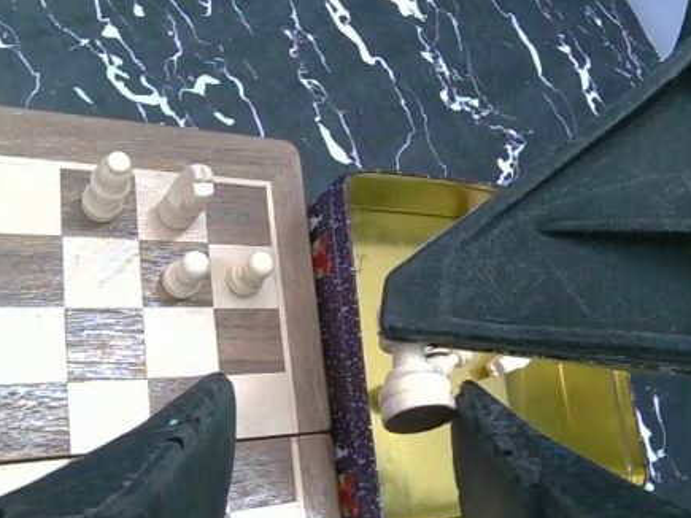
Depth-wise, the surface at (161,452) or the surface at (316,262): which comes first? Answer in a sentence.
Pretty sure it's the surface at (161,452).

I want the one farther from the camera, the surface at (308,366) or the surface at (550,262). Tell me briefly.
The surface at (308,366), by depth.

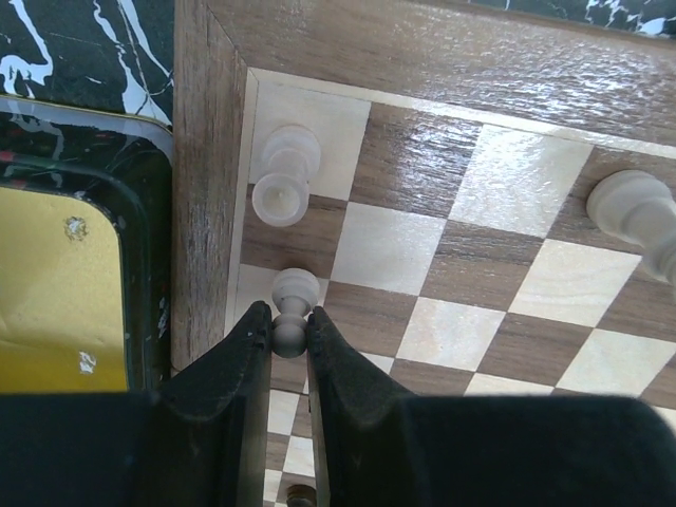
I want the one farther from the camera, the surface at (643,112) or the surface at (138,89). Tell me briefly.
The surface at (138,89), by depth.

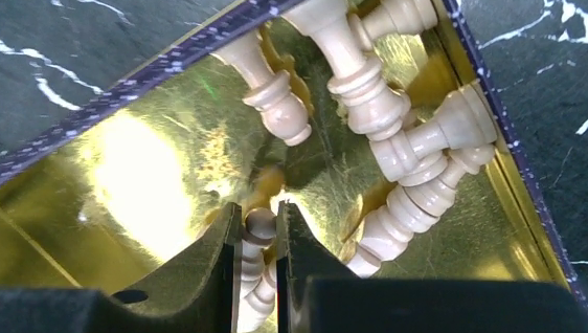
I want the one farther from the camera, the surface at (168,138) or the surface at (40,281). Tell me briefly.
The surface at (40,281), by depth.

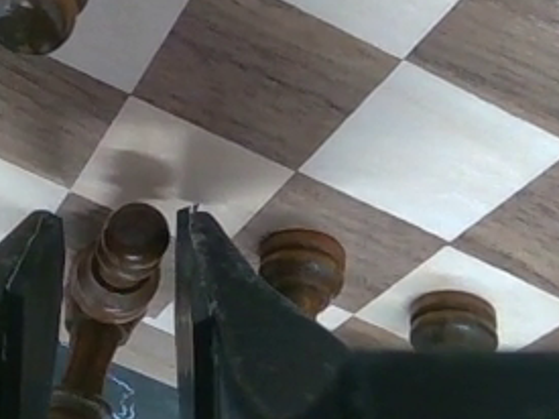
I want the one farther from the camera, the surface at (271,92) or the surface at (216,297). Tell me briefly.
The surface at (271,92), by depth.

